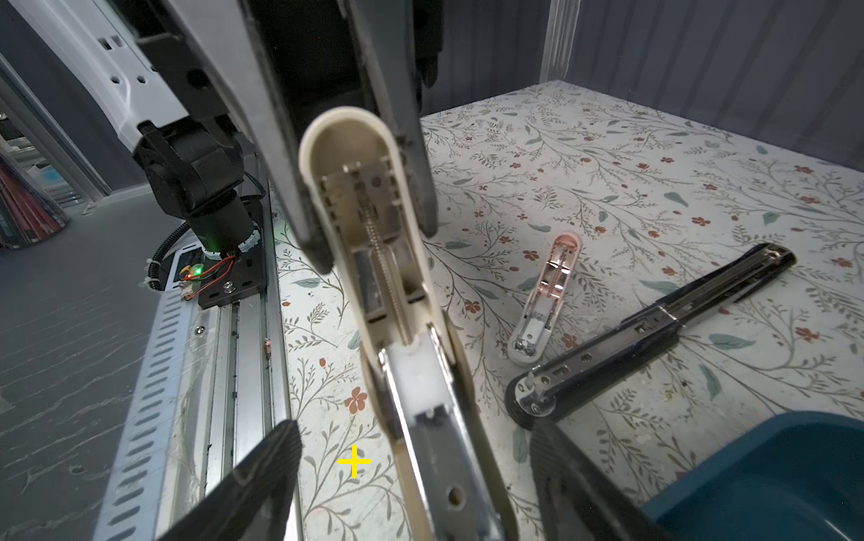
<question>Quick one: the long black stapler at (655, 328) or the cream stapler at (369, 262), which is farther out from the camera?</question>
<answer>the long black stapler</answer>
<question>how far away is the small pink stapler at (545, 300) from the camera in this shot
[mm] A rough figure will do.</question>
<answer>265 millimetres</answer>
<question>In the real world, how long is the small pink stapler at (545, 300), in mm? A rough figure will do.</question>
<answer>109 millimetres</answer>
